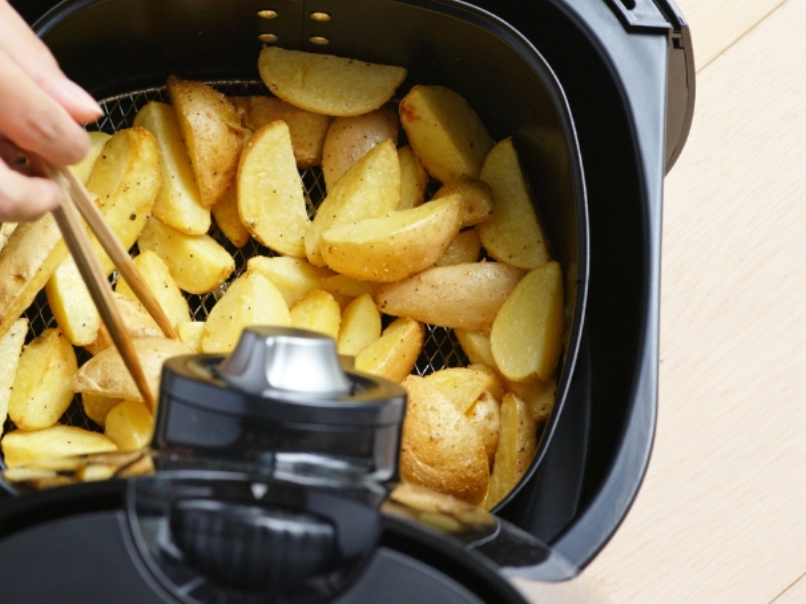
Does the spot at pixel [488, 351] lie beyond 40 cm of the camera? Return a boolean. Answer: True
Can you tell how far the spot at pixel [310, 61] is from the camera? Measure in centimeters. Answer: About 52.1 cm.
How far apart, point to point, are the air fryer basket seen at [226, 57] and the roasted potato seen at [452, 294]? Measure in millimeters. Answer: About 138 mm.
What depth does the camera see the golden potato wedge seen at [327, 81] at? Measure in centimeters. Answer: About 52.1 cm.
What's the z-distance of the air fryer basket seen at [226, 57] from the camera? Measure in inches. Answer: About 21.0 in.
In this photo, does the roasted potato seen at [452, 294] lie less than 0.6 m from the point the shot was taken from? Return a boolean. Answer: True
